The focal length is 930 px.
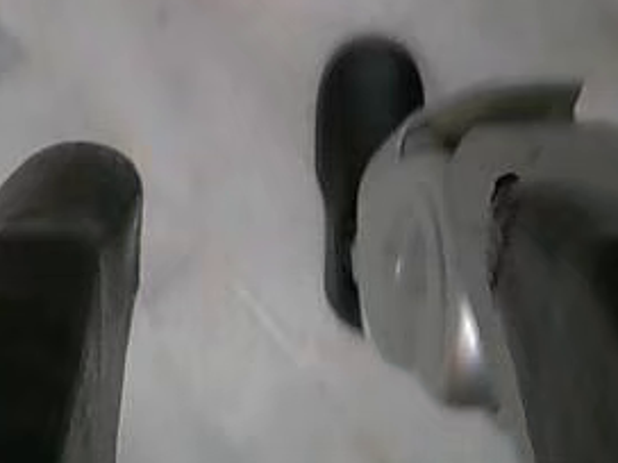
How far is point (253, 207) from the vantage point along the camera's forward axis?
633mm

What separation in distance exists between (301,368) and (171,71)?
0.23 m

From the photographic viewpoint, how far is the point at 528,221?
9.7 centimetres

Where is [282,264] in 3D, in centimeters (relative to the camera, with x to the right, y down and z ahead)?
(-1.8, 2.2, 64.5)

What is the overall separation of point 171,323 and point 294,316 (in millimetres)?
85

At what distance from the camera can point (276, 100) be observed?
61.5 centimetres

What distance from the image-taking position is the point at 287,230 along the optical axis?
2.096 ft

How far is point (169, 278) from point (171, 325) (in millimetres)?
34

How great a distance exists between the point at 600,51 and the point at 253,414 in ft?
1.13

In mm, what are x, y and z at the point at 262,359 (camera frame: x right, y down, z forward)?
(-33, 88, 663)

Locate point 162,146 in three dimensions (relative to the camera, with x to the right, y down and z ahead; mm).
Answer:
(-98, -57, 617)

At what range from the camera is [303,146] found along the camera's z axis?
0.62 metres

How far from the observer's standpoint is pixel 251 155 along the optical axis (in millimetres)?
623

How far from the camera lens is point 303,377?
0.67 metres

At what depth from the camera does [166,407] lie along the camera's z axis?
2.189ft

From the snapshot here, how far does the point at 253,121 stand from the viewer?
61.7cm

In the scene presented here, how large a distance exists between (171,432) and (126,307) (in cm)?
59.6

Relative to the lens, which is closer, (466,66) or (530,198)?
(530,198)

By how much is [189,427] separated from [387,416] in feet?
0.46
